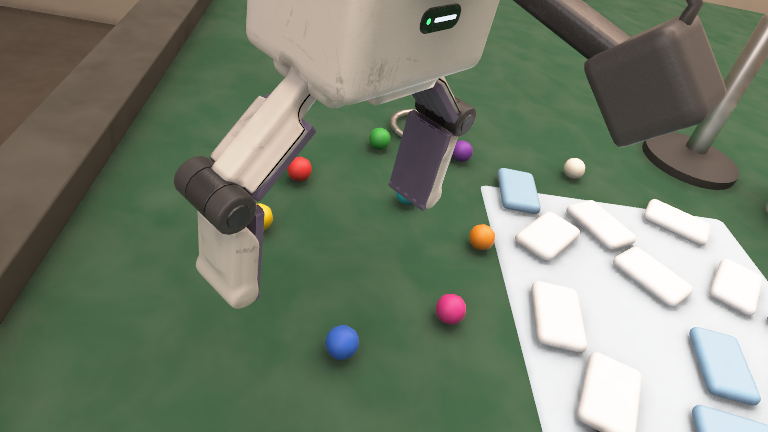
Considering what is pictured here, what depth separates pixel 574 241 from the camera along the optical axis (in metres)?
0.420

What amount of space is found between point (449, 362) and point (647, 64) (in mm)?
218

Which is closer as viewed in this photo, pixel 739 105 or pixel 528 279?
pixel 528 279

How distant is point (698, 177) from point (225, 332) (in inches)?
17.41

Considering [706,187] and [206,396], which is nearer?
[206,396]

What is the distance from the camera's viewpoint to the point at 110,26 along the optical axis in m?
2.175

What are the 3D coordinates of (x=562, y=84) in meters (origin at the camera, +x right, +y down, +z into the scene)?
(0.205, -0.151, 0.657)

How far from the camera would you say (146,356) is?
0.282m

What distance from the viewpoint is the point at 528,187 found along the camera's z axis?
0.449 m

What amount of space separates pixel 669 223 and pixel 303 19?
0.383 m

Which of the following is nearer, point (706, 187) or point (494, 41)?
point (706, 187)

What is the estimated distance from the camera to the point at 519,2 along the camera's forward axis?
0.151 m

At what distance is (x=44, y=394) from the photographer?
257 millimetres

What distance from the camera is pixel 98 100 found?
406 mm

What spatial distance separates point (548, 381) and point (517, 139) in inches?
10.77

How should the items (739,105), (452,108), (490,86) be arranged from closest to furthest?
(452,108) < (490,86) < (739,105)

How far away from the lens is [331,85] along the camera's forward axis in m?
0.166

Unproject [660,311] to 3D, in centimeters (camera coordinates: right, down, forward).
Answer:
(18.3, 6.3, 37.7)

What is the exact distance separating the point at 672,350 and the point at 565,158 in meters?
0.217

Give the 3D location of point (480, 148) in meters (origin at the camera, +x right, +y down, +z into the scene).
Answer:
(0.085, -0.060, 0.505)

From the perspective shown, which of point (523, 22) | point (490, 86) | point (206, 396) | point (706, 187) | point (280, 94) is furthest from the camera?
point (523, 22)

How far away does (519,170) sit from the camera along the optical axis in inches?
19.23

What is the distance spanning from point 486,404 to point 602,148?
1.113 ft
